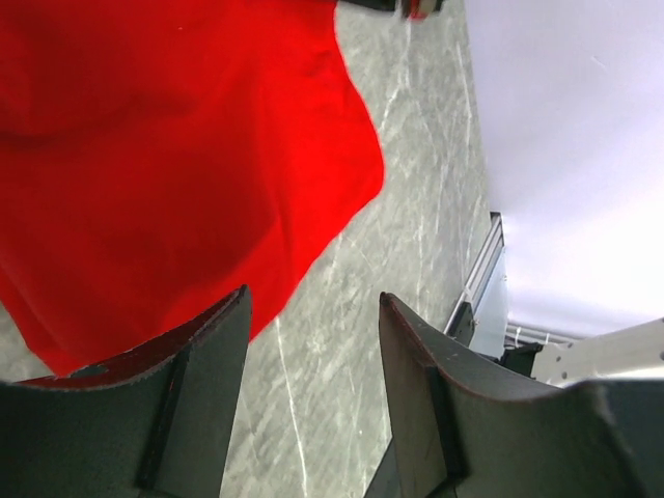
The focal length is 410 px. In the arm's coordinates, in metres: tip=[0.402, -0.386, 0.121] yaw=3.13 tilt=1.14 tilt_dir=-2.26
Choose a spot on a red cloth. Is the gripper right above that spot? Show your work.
Red cloth: pixel (190, 150)
Where the gripper would land: (203, 280)
Offset right in the picture ≈ -0.008 m
Offset up in the picture ≈ 0.059 m
Picture right, in the arm's axes = (cos(yaw), sin(yaw)) = (cos(3.13), sin(3.13)) = (-1.000, 0.012)
Picture up, in the arm's axes = (-sin(yaw), cos(yaw)) = (-0.012, -1.000)
Move = offset right · picture right + offset up · picture up = -0.008 · (-1.000, 0.012) + 0.059 · (-0.012, -1.000) = (0.007, -0.059) m
Target = tip + move = (0.402, -0.386) + (0.007, -0.059) = (0.409, -0.445) m
Distance to move = √(0.007² + (-0.059)²) = 0.059 m
Lined up (within 0.02 m)? 0.059 ≥ 0.02, so no
